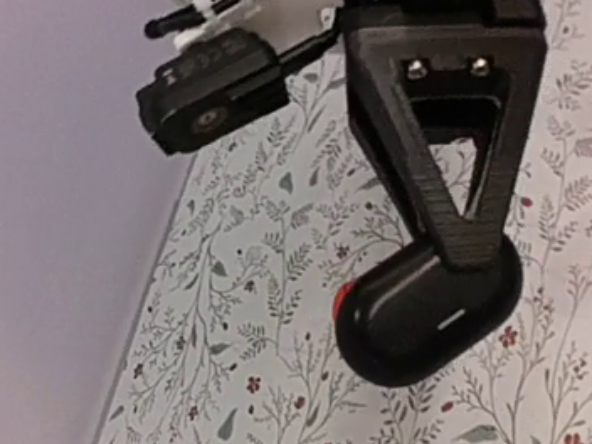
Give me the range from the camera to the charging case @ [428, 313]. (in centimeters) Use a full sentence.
Relative to the camera, the charging case @ [428, 313] sits at a depth of 17.0cm.
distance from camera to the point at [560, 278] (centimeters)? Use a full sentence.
The camera is separated from the point at [560, 278] by 35.9cm.
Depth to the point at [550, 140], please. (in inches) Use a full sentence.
In camera coordinates, the point at [550, 140] has a depth of 16.2in.
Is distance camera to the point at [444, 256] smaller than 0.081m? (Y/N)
N
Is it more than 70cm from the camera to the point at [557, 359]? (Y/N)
N
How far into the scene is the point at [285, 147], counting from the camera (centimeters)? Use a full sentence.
The estimated depth of the point at [285, 147] from the camera is 64.0cm.
